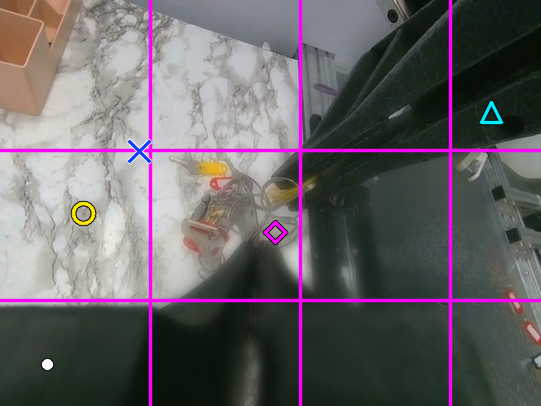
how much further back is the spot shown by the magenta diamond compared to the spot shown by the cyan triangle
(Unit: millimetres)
423 mm

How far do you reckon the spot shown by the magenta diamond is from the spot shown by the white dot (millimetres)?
490 mm

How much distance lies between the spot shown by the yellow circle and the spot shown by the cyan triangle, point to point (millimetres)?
449 mm

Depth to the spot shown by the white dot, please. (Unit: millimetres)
30 mm

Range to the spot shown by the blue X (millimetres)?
490 mm

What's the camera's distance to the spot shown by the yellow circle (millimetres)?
422 mm

